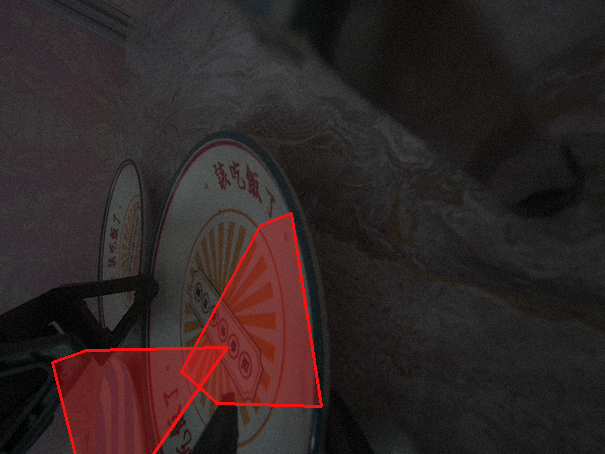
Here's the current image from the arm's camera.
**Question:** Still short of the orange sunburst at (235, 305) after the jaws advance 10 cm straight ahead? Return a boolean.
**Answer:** false

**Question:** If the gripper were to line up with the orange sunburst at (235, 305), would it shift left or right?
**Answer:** left

